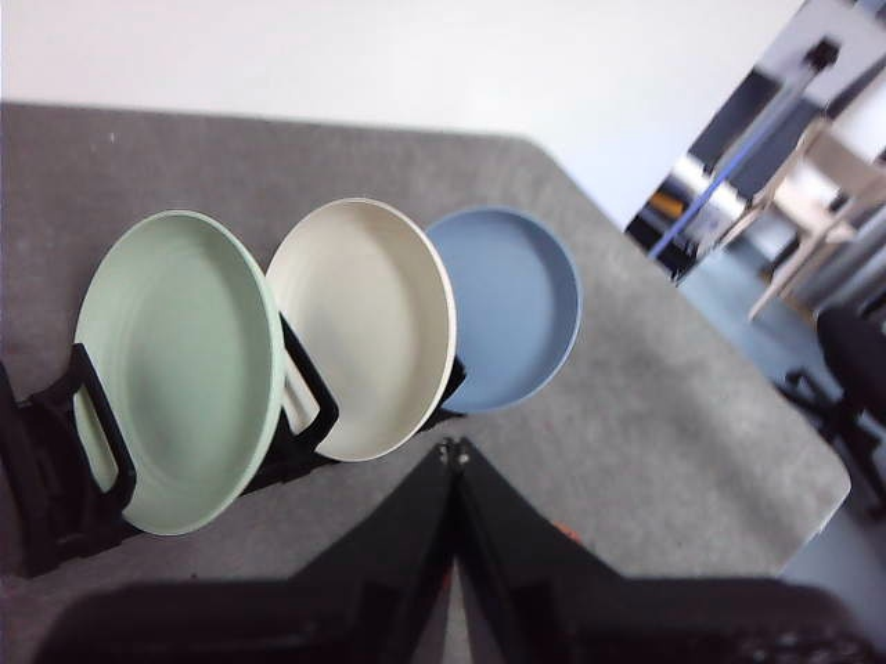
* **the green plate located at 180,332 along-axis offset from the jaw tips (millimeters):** 288
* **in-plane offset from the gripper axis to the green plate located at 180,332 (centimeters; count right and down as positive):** (-18.2, 7.6)
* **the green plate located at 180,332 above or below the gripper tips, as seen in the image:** above
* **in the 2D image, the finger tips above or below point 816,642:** above
